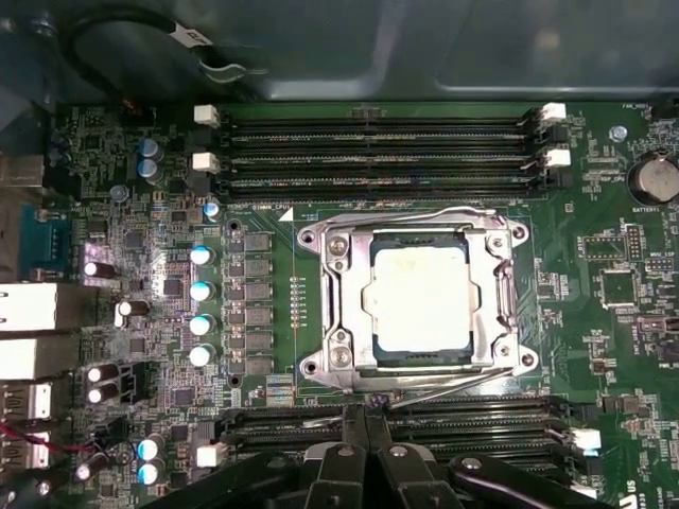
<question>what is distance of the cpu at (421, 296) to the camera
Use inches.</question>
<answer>Roughly 7.0in.</answer>
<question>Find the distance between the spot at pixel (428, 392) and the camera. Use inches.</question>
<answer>Roughly 7.0in.</answer>
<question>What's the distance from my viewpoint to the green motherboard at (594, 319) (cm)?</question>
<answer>Roughly 18.7cm.</answer>
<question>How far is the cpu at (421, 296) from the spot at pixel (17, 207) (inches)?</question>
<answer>Roughly 6.6in.</answer>
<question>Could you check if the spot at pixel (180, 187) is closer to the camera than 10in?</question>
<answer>Yes.</answer>
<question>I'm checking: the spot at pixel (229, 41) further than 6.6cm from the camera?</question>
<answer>Yes.</answer>
